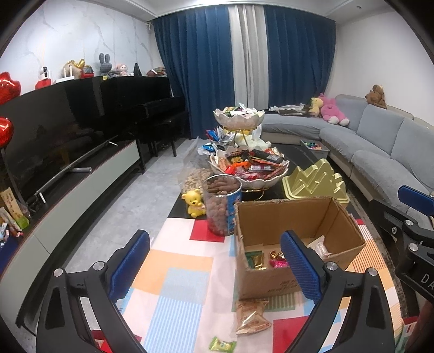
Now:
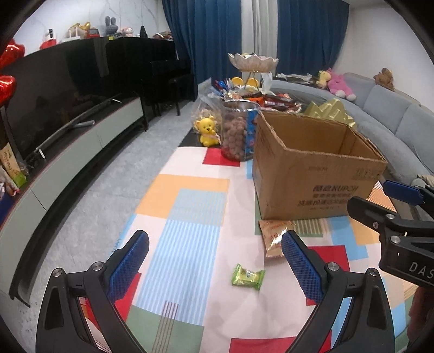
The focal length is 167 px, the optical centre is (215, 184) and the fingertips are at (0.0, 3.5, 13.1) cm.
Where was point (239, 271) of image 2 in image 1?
[215, 341]
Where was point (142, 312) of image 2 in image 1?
out of view
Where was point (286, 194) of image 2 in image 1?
[254, 289]
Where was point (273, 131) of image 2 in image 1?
[241, 242]
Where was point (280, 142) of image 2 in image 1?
[244, 260]
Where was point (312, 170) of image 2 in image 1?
[276, 276]
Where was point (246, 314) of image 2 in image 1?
out of view
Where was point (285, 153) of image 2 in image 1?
[247, 274]
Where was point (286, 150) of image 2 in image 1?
[248, 270]
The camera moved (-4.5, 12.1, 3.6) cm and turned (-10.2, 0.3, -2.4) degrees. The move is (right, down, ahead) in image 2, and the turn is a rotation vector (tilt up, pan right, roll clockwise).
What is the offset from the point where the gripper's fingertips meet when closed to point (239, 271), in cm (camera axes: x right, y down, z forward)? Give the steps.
Match in image 1: (215, 341)
Lens distortion: too large to triangulate
Depth by eye ≈ 21.4 cm
Right of the camera ≈ 3.4 cm
Down from the camera ≈ 12.3 cm
Offset = (right, down, depth) - fingertips = (3.4, 12.3, 21.4) - (0.0, 3.5, 13.1) = (3.4, 8.8, 8.3) cm
Between the fingers? no
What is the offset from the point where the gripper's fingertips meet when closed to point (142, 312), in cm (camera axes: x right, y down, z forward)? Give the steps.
Match in image 1: out of view, so can't triangulate
Depth by eye ≈ 16.9 cm
Right of the camera ≈ -10.3 cm
Down from the camera ≈ 18.3 cm
Offset = (right, down, depth) - fingertips = (-10.3, 18.3, 16.9) - (0.0, 3.5, 13.1) = (-10.3, 14.8, 3.8) cm
Between the fingers? no
